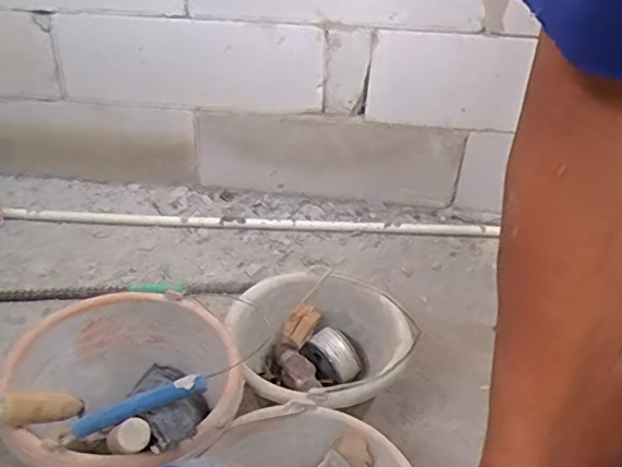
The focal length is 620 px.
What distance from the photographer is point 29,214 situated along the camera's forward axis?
53.10 inches

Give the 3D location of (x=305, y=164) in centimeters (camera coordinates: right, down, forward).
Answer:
(-1.3, -16.0, 144.2)

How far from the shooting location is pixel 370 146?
55.32 inches

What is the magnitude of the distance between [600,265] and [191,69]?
1.157m

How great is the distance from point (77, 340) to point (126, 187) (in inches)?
28.74

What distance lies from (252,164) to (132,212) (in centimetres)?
30.0

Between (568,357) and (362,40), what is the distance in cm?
106.0

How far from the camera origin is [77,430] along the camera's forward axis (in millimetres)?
595

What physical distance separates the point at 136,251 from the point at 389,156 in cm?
59.5

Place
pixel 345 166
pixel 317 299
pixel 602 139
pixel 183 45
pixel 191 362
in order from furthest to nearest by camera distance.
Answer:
pixel 345 166 > pixel 183 45 > pixel 317 299 > pixel 191 362 > pixel 602 139

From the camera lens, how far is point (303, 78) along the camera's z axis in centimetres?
131.7

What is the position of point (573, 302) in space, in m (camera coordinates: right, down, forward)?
(0.128, 0.034, 0.313)

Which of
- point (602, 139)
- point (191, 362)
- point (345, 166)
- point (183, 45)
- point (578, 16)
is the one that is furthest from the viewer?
point (345, 166)

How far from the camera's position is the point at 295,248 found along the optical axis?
1318 millimetres

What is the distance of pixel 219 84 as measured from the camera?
1.351 meters

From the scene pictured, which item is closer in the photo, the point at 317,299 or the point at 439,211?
the point at 317,299

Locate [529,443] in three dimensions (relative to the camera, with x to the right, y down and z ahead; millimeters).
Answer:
(113, 109, 330)

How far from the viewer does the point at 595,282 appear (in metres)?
0.311

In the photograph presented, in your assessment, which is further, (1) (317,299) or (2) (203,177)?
(2) (203,177)

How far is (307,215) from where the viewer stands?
142.1cm

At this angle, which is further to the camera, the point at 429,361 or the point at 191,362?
the point at 429,361

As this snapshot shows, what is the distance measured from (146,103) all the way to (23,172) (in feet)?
1.225

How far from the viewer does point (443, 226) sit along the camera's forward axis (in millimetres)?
1405
